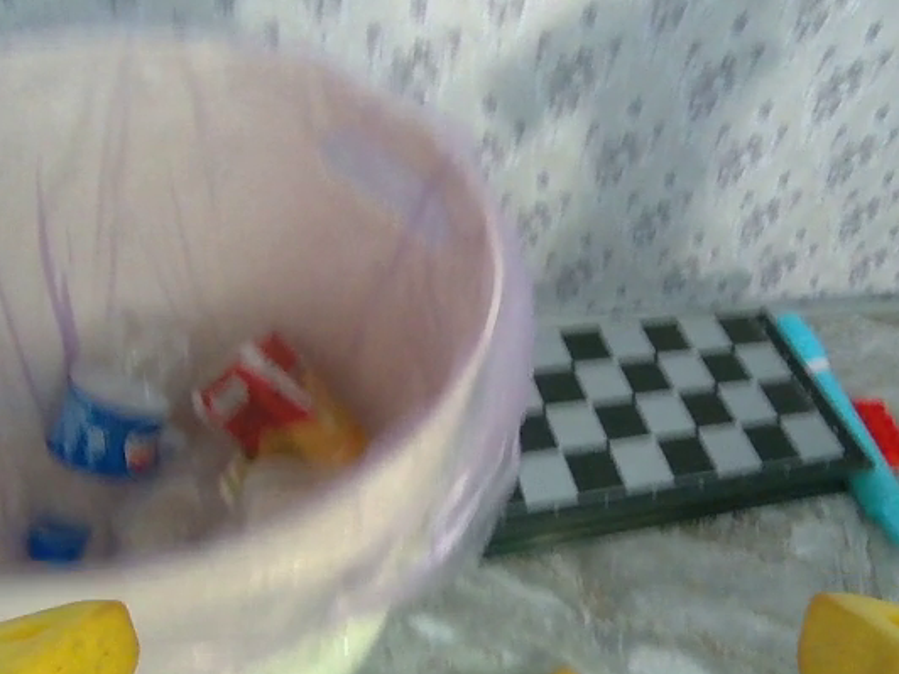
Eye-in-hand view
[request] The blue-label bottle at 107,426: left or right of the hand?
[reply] left
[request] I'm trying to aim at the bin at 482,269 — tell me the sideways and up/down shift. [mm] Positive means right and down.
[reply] 7, -8
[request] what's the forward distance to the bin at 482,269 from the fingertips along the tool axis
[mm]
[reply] 161
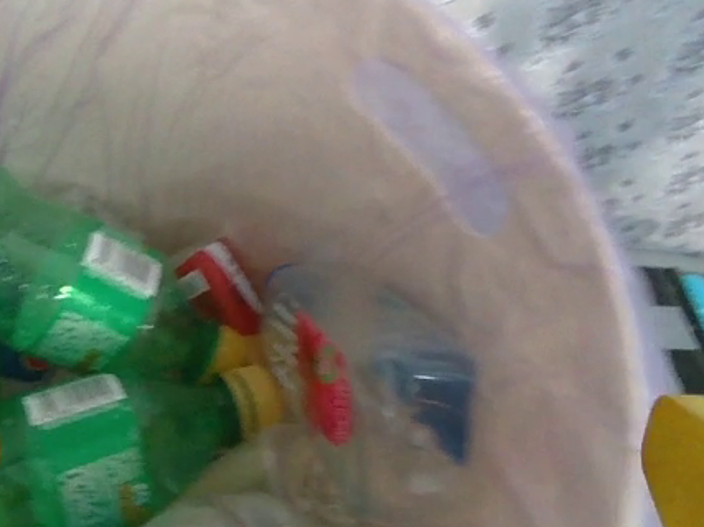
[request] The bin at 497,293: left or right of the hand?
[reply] right
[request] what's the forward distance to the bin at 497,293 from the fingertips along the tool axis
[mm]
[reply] 133
